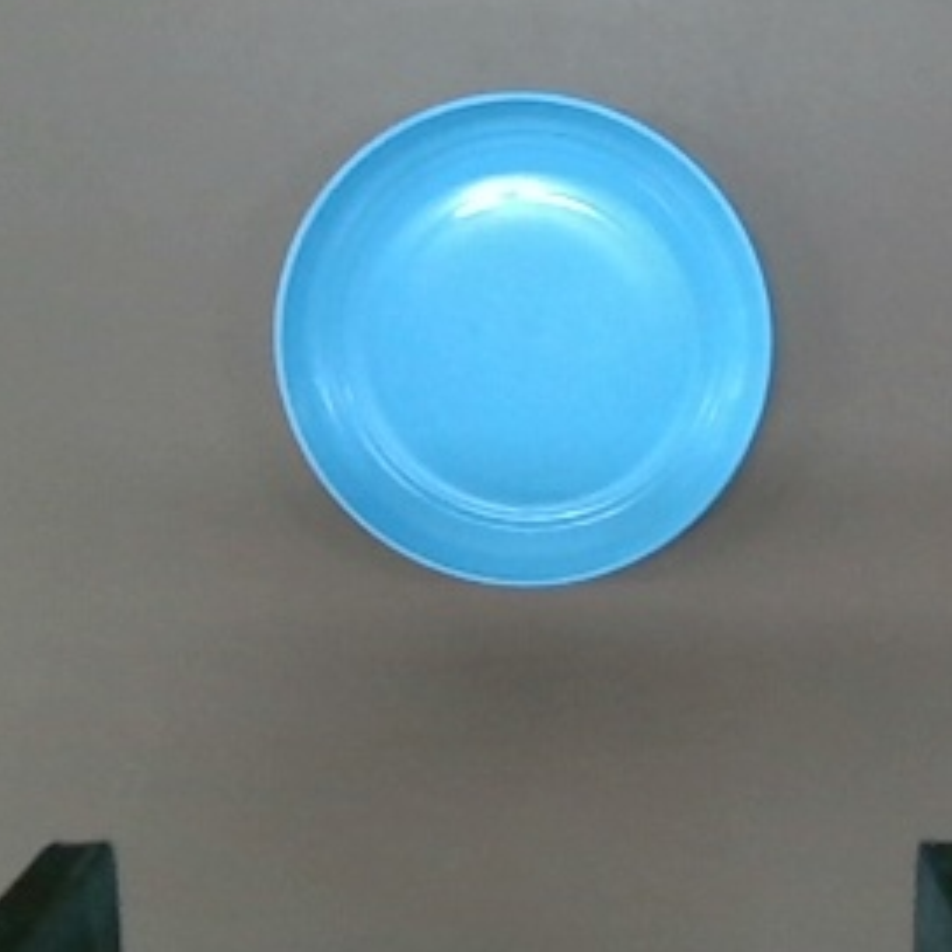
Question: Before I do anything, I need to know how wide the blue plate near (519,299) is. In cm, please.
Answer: 20

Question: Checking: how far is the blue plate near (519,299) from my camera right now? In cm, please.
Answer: 56

